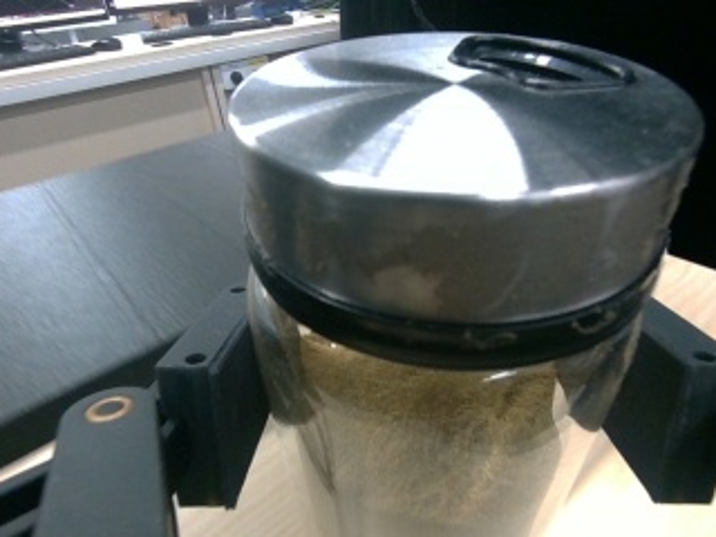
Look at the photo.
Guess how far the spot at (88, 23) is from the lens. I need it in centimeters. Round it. 158
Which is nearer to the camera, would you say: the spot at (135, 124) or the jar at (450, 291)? jar at (450, 291)
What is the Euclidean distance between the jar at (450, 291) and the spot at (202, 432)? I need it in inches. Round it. 2
